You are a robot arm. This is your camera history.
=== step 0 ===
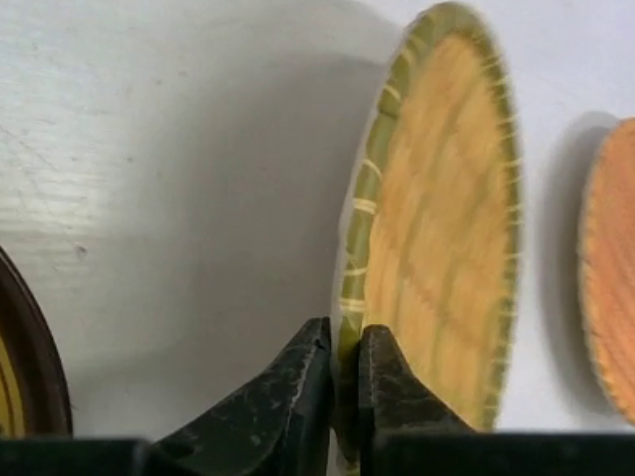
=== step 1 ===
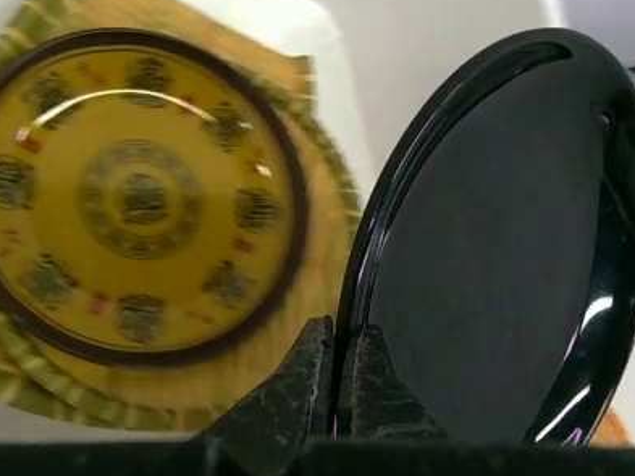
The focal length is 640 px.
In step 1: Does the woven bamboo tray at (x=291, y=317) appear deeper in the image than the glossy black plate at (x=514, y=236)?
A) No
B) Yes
B
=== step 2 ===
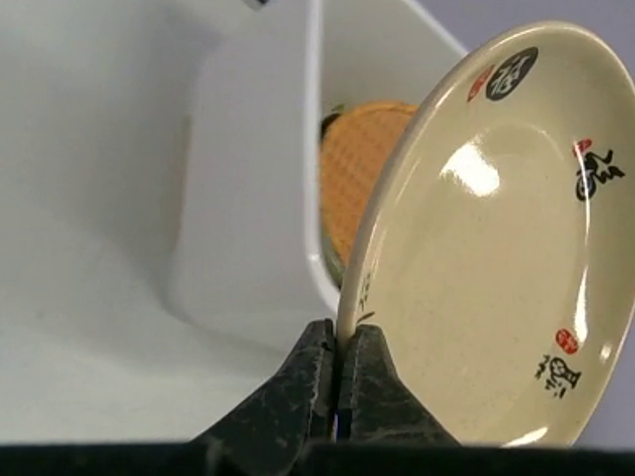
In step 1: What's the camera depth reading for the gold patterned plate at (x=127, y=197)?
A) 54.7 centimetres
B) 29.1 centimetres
B
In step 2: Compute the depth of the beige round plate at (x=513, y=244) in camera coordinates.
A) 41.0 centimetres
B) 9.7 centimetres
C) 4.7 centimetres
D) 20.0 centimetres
D
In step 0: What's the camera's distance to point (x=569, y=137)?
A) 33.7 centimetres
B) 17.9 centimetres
A
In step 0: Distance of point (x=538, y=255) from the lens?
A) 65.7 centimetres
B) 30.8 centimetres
B
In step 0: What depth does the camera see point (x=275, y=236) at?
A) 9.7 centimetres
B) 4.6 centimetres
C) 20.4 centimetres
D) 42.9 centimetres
C
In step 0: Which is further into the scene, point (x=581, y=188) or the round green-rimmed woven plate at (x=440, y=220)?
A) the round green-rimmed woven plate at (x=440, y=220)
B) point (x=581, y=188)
B
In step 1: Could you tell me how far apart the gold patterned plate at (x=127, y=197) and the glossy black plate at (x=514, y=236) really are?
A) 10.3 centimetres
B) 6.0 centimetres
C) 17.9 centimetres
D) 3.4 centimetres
C
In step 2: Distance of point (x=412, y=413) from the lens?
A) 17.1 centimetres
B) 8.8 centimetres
B
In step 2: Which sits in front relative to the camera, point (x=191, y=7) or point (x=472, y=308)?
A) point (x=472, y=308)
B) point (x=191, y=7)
A
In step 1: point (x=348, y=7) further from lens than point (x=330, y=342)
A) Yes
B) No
A
